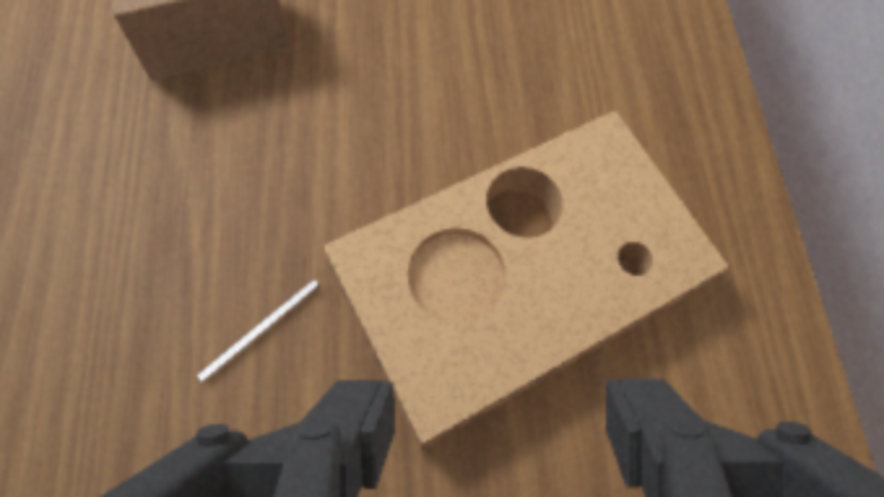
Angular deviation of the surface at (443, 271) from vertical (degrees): 90 deg
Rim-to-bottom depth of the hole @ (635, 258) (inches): 1.2 inches
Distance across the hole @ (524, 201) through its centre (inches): 1.8 inches
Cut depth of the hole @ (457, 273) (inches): 0.4 inches
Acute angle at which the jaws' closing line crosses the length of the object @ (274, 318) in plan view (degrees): 45 deg
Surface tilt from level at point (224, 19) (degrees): 90 deg
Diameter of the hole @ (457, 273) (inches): 2.1 inches
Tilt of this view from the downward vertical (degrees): 21 deg
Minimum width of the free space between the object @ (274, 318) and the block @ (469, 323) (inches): 0.4 inches
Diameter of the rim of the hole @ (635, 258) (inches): 0.8 inches
